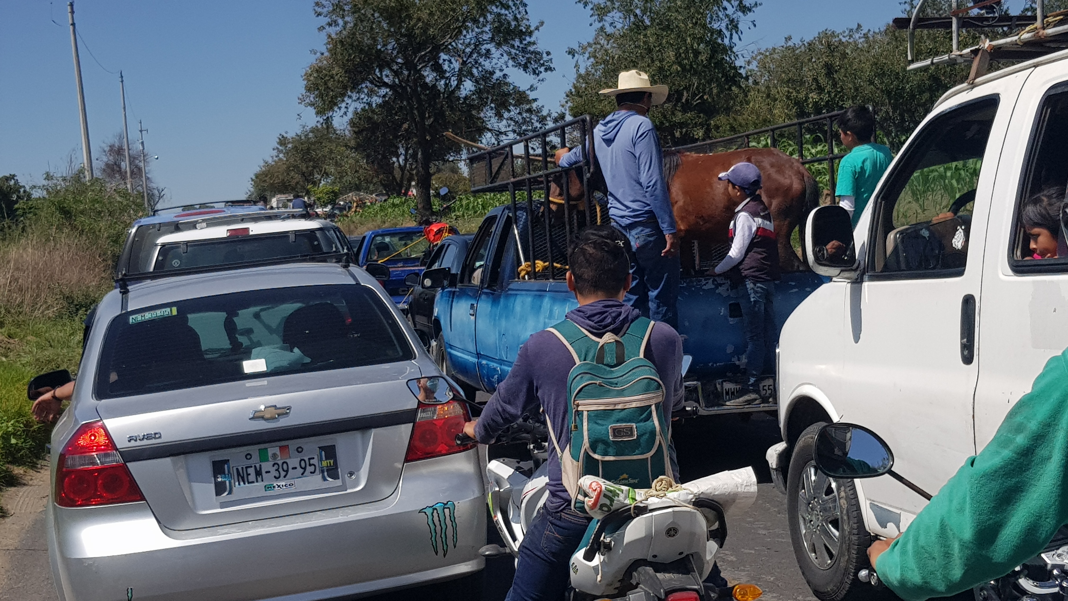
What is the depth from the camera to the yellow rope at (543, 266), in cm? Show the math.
Edge pixels: (518, 278), (567, 265)
True size across the view: about 39.3 cm
Size in pixels = sqrt((567 - 518)^2 + (278 - 265)^2) = 51 px
Focal length: about 1030 px
Depth = focal length * true size / size in pixels = 1030 * 39.3 / 51 = 793.7 cm
